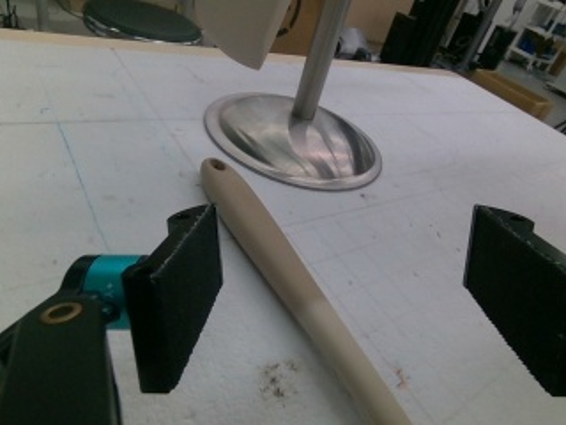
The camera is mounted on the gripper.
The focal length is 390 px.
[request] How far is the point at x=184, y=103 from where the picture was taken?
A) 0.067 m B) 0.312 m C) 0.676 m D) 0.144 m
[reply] B
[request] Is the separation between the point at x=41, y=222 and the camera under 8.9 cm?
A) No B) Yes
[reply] A
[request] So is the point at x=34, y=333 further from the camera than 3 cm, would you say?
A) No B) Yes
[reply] B
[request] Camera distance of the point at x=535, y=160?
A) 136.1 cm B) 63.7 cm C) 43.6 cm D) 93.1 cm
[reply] C
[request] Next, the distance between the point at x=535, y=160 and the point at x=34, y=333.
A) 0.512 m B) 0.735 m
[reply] A
